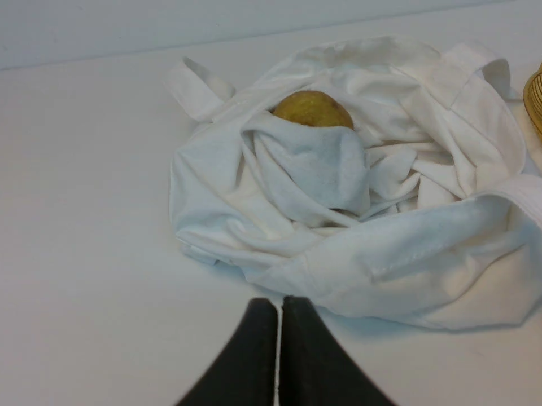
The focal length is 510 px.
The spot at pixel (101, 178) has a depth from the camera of 38.9 centimetres.
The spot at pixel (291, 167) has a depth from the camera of 25.4 centimetres.
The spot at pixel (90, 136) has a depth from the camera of 43.4 centimetres.
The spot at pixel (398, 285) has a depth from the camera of 23.3 centimetres.
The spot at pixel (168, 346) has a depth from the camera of 27.3 centimetres.
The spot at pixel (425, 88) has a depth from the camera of 29.9 centimetres.
